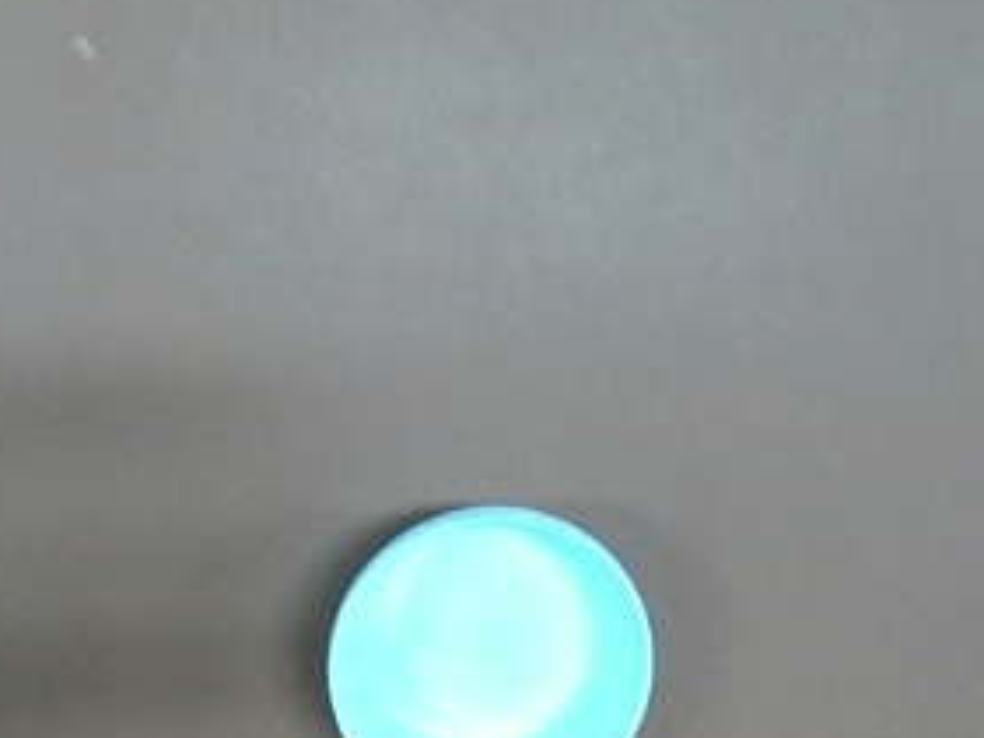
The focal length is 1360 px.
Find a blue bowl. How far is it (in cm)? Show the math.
Location: (492, 634)
Endpoints: (330, 666), (653, 666)
Span in the image = 653 − 330 = 323 px
Physical span ≈ 12.1 cm
Distance from the camera = focal length × physical span / span in the image = 1360 × 12.1 / 323 = 50.9 cm
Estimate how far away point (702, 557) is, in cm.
53.4
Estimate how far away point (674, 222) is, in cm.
50.5
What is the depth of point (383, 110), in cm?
48.8
